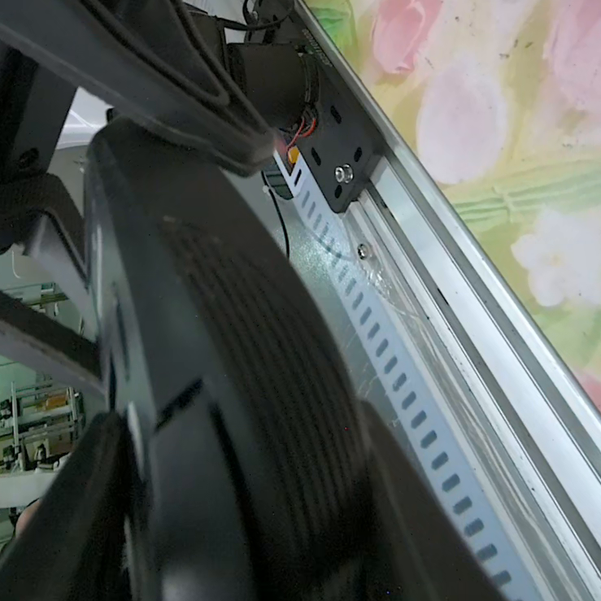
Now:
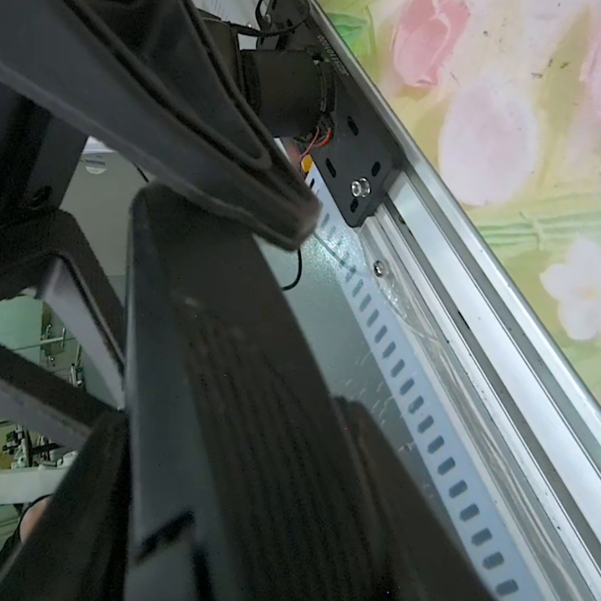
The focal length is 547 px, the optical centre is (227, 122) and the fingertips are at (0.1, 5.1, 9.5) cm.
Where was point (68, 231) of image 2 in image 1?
[54, 191]
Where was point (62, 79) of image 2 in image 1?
[30, 21]
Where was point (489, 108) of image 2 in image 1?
[462, 90]
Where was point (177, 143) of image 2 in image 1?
[137, 77]
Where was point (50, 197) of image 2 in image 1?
[36, 160]
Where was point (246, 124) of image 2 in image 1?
[208, 70]
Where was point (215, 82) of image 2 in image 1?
[181, 35]
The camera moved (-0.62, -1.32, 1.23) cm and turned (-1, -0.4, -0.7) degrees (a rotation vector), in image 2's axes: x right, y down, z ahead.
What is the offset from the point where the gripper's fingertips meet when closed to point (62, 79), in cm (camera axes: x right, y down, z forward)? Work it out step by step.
In image 1: (30, 21)
Lens distortion: small, but non-square pixels can throw off triangulation
Depth ≈ 9.6 cm
Right of the camera = (x − centre x) × depth / focal length = (62 − 227) × 9.6 / 547 = -2.9 cm
Down from the camera = (y − centre y) × depth / focal length = (79 − 122) × 9.6 / 547 = -0.8 cm
Offset = (right, down, depth) − fingertips = (-2.9, -0.8, 9.6) − (0.1, 5.1, 9.5) = (-3.0, -5.9, 0.1) cm
Between the fingers? no
